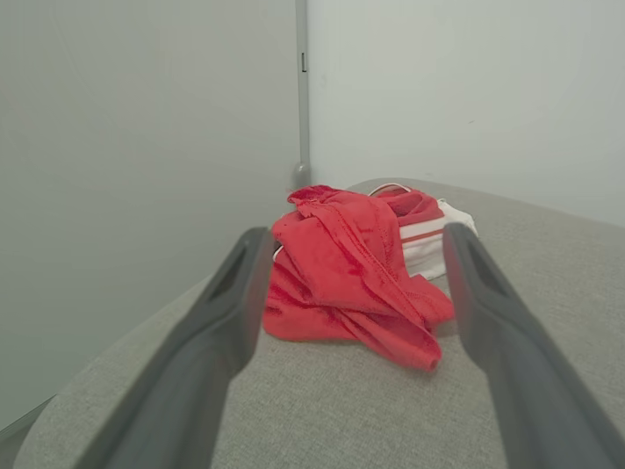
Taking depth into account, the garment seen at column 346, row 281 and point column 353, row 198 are 0.10 metres apart.
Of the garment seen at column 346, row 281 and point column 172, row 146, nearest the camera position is the garment seen at column 346, row 281.
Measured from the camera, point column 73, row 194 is 0.58 metres away.
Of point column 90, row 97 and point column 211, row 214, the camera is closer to point column 90, row 97.
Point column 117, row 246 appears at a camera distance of 0.65 metres.
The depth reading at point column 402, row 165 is 0.82 metres.
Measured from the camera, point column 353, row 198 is 0.38 metres away.
